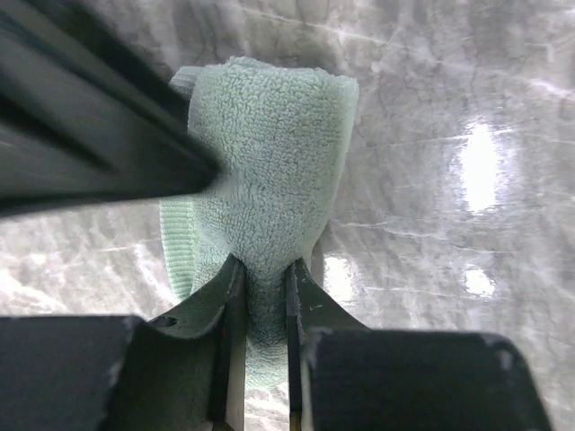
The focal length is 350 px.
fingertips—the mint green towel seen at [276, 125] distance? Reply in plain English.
Measured from the fingertips, the mint green towel is 5.9 centimeters away.
